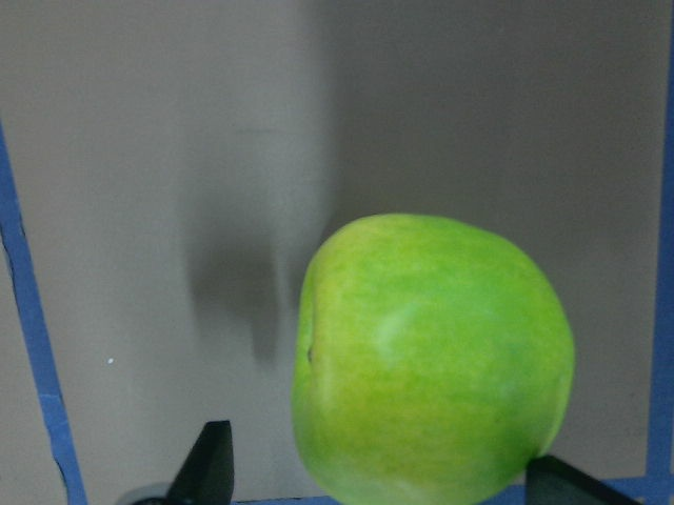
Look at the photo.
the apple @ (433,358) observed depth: 0.134 m.
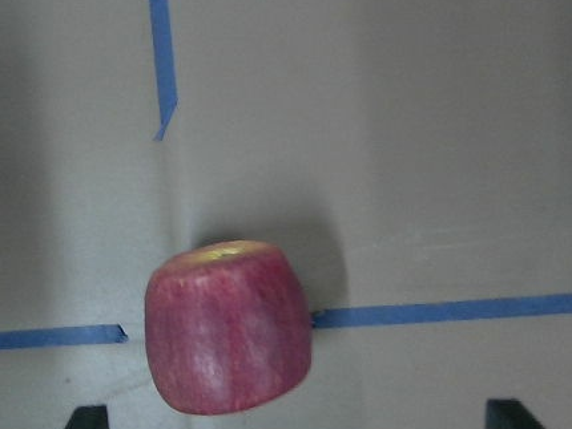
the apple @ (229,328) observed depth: 0.260 m.
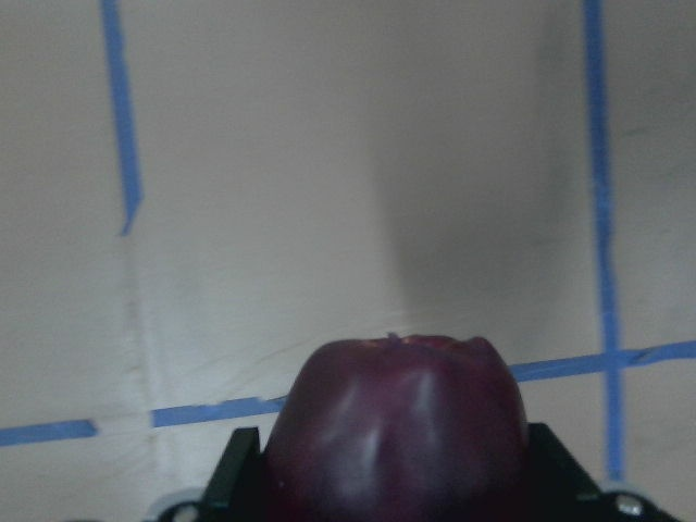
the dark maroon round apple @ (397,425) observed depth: 0.133 m.
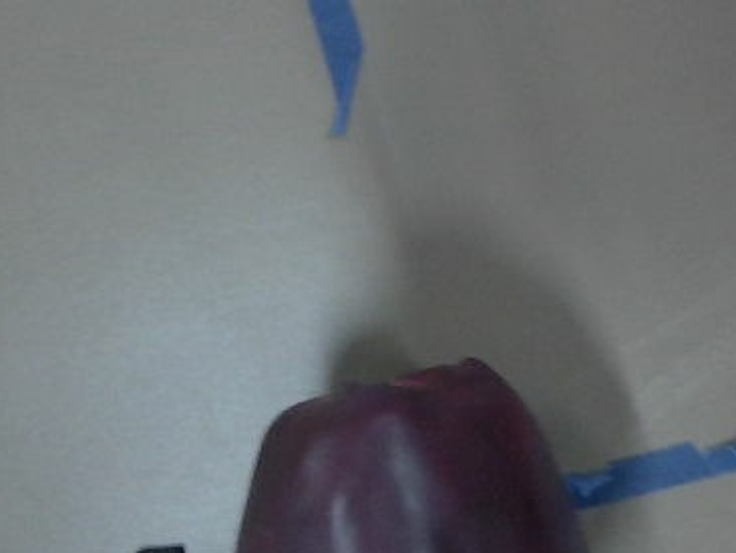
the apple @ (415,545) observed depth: 0.174 m.
